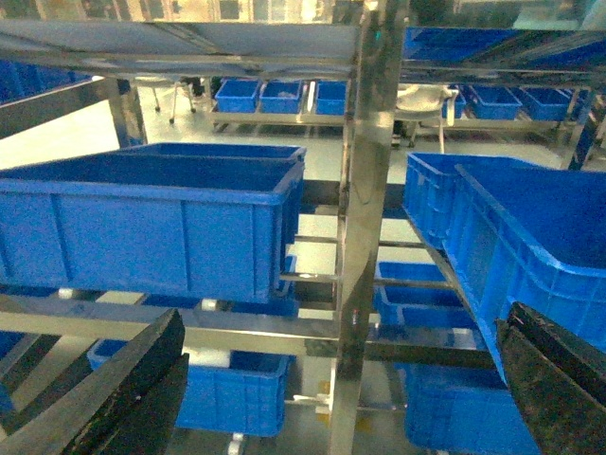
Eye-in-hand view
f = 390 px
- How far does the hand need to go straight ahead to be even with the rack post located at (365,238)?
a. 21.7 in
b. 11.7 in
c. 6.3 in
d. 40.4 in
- b
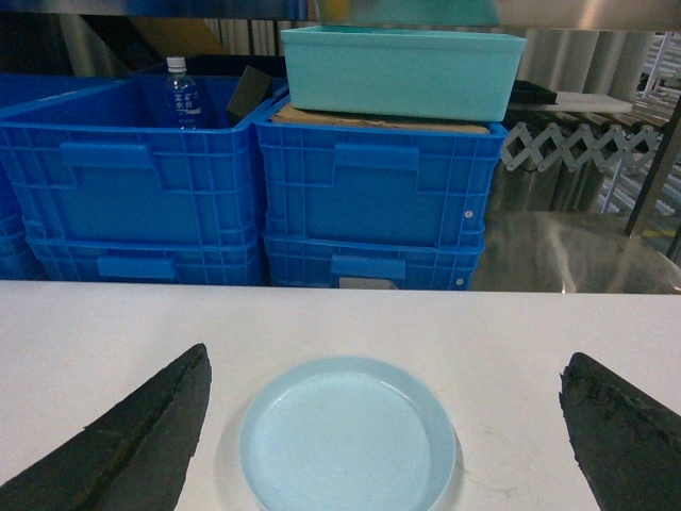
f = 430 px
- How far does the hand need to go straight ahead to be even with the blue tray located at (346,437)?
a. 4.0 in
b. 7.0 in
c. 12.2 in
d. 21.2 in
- b
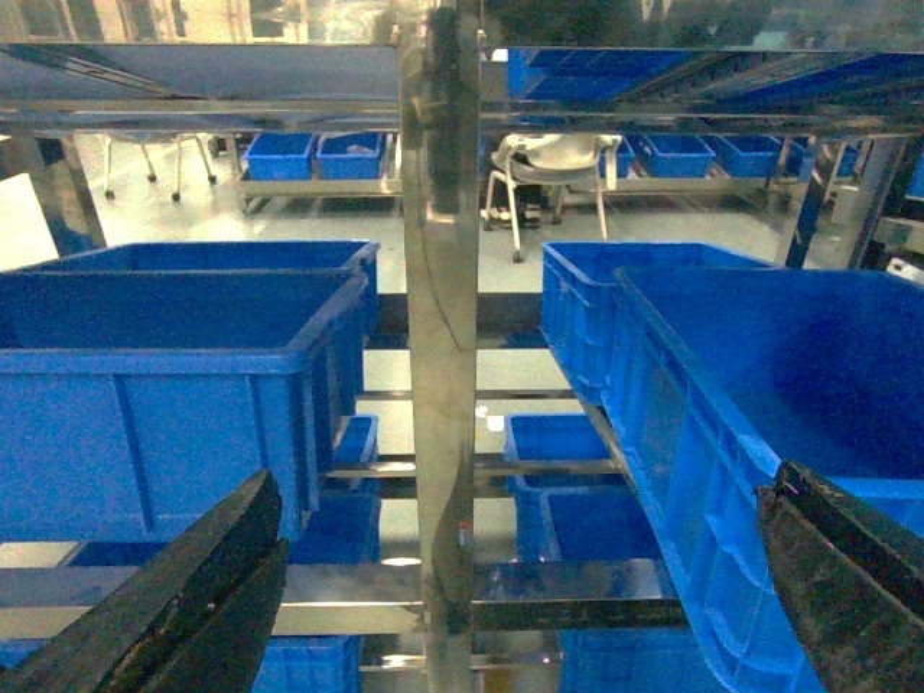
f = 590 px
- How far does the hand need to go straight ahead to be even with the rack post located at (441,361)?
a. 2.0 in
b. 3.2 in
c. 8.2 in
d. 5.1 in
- c
